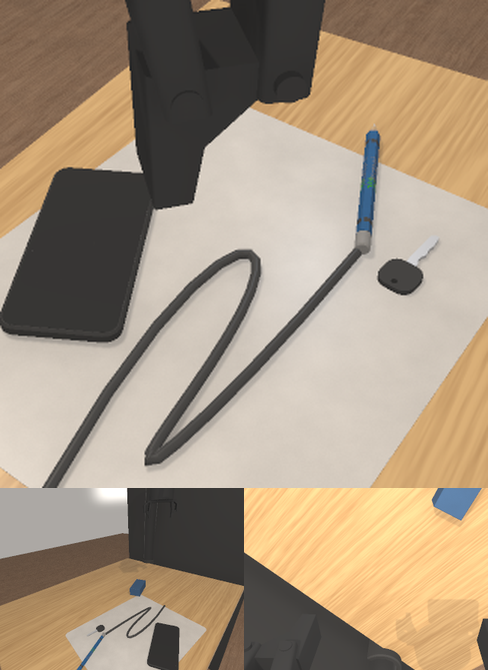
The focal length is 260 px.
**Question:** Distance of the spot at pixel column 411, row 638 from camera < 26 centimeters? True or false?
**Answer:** false

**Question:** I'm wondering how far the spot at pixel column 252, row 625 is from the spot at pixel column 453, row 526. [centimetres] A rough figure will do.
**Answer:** 34 centimeters

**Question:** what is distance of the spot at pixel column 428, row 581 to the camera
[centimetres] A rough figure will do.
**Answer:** 46 centimeters

